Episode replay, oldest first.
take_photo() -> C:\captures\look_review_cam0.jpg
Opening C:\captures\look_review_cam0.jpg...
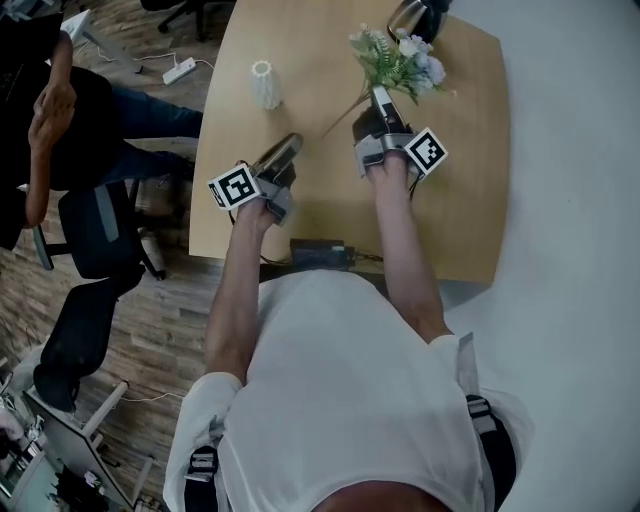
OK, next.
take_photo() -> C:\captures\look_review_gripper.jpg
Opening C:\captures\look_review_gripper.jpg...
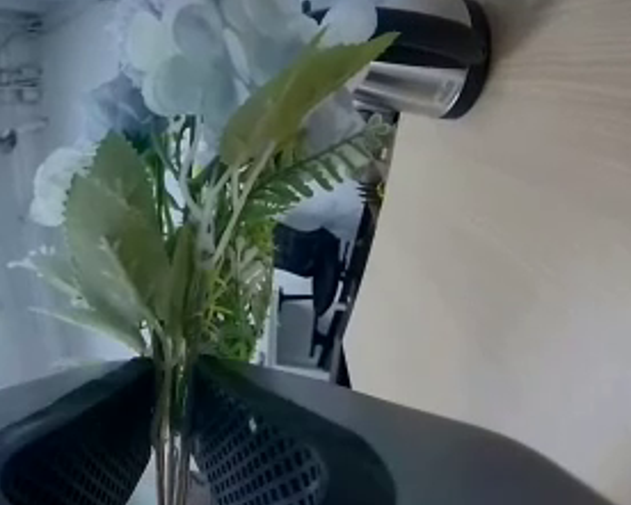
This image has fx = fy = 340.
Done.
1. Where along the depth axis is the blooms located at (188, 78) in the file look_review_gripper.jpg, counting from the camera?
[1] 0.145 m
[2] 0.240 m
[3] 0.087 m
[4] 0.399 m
[3]
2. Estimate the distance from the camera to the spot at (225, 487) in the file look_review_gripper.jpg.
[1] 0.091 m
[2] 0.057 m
[1]
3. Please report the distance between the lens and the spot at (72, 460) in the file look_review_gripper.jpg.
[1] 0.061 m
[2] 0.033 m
[1]
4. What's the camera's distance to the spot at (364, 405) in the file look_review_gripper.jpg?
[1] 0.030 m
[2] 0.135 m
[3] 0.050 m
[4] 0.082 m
[4]
